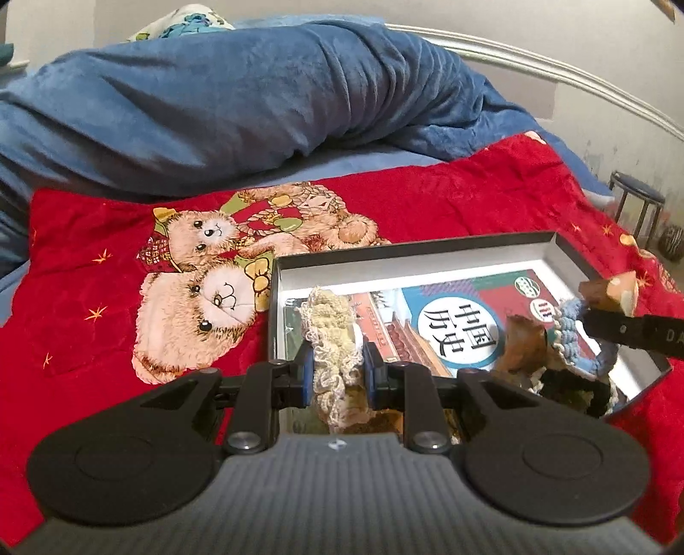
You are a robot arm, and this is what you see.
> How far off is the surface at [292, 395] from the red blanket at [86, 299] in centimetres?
31.7
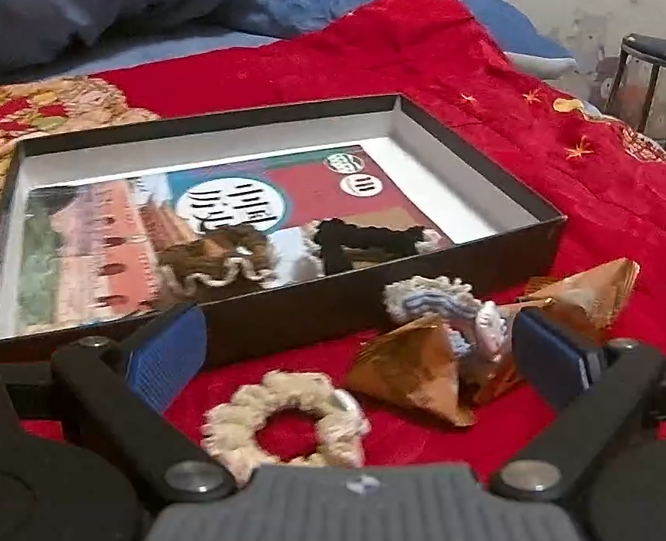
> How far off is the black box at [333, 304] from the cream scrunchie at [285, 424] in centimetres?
6.5
